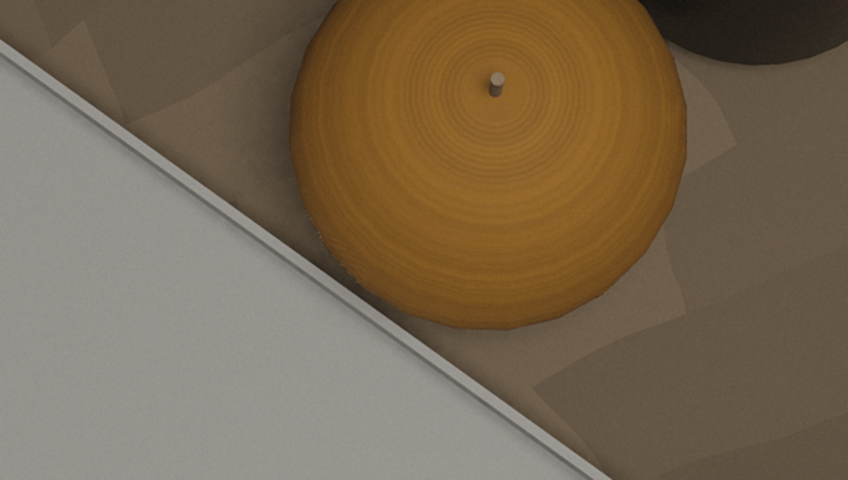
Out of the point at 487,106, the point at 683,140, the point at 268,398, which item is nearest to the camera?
the point at 487,106

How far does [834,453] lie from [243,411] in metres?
0.135

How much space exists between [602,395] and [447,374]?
0.129ft

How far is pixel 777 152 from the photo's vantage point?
0.429 m

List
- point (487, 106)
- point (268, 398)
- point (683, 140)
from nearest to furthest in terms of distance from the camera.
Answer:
point (487, 106), point (683, 140), point (268, 398)

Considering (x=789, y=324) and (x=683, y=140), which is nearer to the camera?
(x=683, y=140)

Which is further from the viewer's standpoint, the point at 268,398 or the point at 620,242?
the point at 268,398

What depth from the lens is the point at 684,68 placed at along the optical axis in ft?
1.417

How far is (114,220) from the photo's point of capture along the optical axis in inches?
16.65

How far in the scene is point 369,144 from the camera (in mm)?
357

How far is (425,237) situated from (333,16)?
2.06 inches

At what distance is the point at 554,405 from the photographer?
42.0 cm

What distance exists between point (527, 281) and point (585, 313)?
6.3 centimetres

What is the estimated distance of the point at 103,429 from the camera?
41.6cm

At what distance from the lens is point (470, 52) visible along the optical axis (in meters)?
0.353

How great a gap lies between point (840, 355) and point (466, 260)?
111 millimetres

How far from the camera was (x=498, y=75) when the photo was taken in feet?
1.120

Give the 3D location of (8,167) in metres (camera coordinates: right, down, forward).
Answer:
(-0.096, -0.017, 0.425)

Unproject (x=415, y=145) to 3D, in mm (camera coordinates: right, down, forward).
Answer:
(-2, -18, 353)

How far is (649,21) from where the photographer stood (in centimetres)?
37.6

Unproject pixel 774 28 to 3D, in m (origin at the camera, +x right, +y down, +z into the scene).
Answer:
(0.075, -0.045, 0.393)

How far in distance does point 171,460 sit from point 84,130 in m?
0.079
